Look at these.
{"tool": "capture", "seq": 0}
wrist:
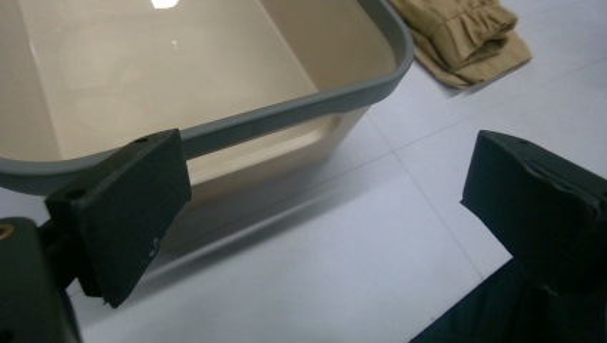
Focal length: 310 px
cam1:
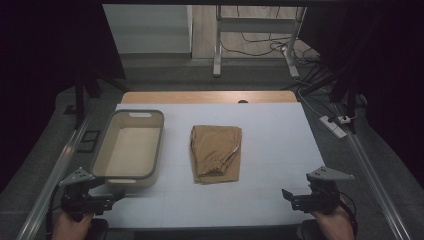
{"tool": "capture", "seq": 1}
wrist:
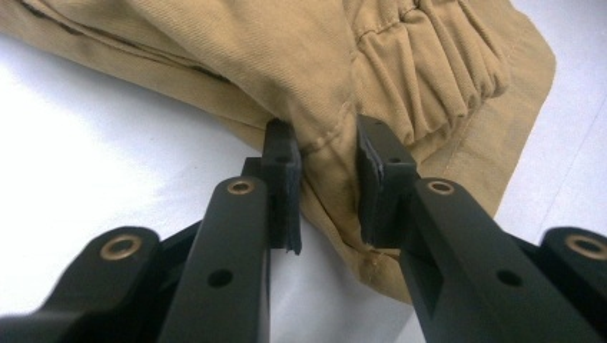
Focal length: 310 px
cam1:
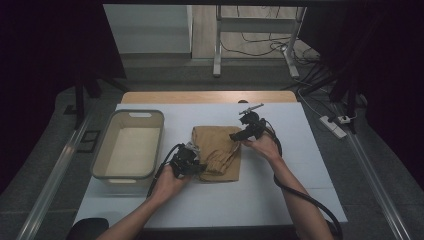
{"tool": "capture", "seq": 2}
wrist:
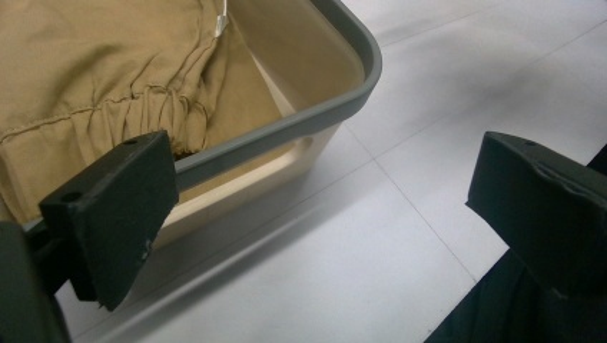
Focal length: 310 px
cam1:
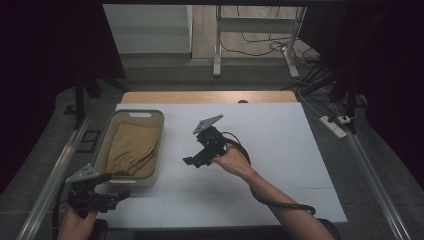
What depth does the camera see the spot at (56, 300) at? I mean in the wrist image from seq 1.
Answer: 47 mm.
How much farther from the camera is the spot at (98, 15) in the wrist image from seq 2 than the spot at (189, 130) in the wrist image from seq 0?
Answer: 90 mm.
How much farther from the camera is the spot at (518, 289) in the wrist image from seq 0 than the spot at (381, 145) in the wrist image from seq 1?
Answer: 141 mm.
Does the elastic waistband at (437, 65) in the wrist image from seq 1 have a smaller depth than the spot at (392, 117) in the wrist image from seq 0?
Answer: Yes.
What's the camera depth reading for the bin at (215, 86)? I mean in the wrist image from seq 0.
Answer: 224 mm.
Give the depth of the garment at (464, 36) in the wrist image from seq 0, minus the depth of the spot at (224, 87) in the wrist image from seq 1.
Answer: 193 mm.
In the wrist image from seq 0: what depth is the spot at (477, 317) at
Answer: 197 mm.
